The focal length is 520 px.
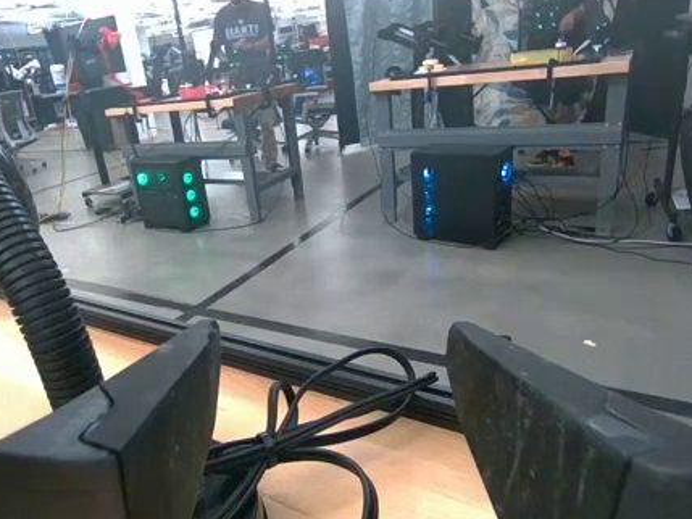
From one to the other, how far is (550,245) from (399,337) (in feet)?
3.369

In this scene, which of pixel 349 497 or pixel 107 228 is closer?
pixel 349 497

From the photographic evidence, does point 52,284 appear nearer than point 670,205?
Yes

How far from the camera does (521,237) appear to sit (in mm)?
2571

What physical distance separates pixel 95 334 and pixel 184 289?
1.864 meters

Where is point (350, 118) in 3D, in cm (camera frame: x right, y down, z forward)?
(2.1, -102.2, 383.8)

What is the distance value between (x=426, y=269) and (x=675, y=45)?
1251 mm

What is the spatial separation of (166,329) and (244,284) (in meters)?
1.860

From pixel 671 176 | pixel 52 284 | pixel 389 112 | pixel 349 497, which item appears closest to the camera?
pixel 52 284

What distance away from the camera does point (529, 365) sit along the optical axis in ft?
0.285

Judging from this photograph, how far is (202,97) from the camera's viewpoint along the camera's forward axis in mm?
2644

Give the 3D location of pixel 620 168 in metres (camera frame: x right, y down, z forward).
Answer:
(1.245, -0.417, 2.552)

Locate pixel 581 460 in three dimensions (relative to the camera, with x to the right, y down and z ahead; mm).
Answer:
(29, 25, 69)

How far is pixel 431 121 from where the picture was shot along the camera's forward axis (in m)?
2.830

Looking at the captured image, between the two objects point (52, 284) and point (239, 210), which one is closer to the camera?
point (52, 284)

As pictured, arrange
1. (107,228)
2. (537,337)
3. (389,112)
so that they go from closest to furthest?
(537,337)
(389,112)
(107,228)

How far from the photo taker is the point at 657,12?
91.79 inches

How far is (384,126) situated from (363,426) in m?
2.709

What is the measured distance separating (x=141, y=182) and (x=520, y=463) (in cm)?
323.4

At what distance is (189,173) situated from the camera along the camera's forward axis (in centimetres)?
293.6

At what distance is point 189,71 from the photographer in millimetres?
2971

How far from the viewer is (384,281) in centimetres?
222.8

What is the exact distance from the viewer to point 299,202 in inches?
136.15
